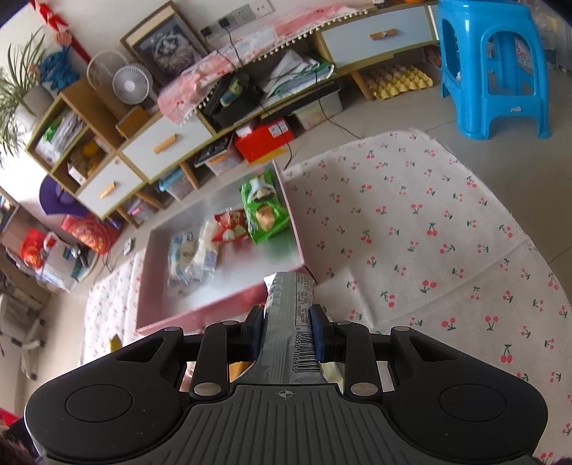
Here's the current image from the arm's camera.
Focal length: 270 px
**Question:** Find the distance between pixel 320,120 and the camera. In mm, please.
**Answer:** 1018 mm.

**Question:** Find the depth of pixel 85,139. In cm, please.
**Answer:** 95.6 cm.

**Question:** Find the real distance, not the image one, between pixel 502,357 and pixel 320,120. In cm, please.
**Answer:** 106.1 cm.

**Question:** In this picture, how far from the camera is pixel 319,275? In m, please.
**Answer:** 0.294 m.

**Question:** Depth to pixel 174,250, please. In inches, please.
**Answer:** 15.5 in.

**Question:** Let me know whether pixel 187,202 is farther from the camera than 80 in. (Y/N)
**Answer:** N.

